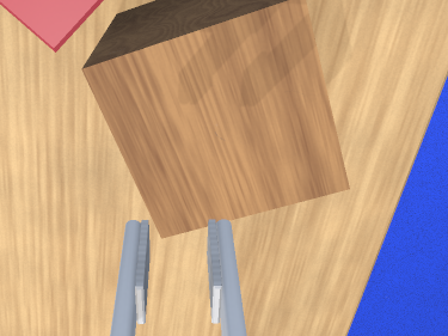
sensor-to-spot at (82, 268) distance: 23.6 centimetres
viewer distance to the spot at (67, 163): 20.5 centimetres
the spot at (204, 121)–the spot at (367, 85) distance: 8.9 centimetres
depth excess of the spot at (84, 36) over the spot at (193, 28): 5.5 centimetres
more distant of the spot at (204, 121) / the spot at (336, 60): The spot at (336, 60)
